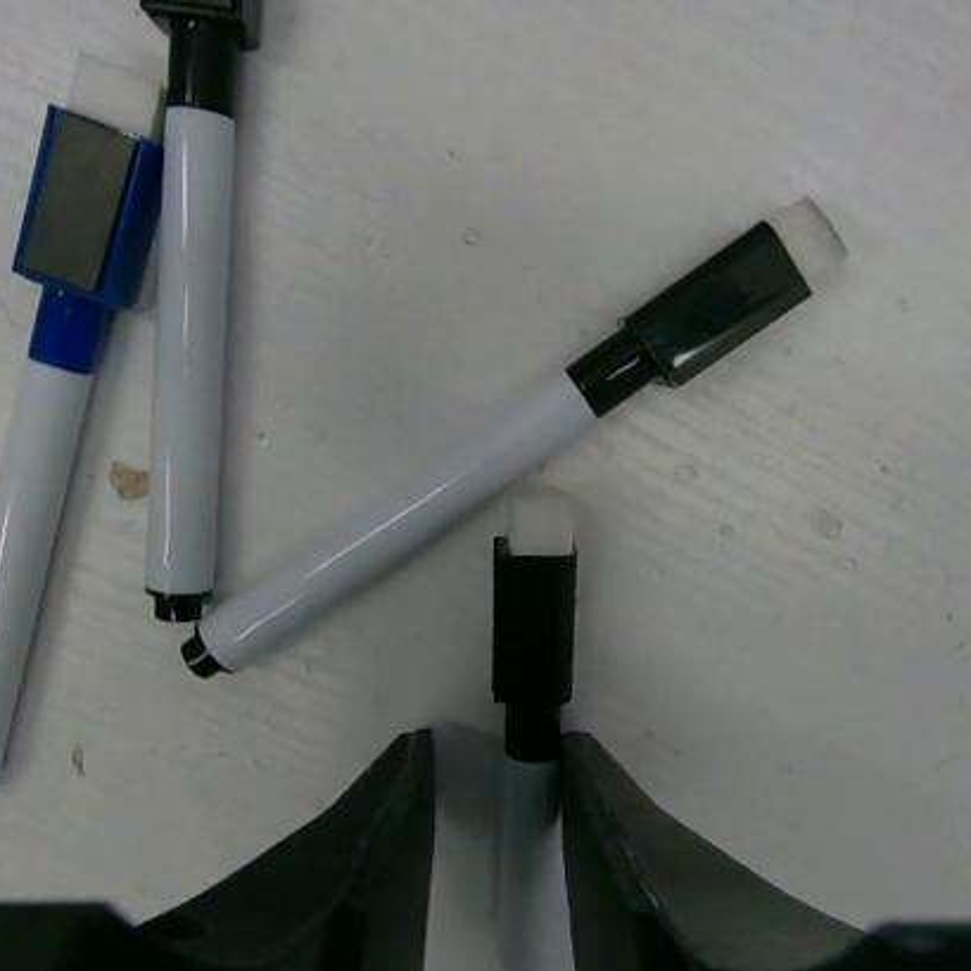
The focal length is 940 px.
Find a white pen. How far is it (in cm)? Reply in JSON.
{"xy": [787, 255], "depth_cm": 12.4}
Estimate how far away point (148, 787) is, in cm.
15.2
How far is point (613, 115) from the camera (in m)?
0.130
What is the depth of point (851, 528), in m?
0.145
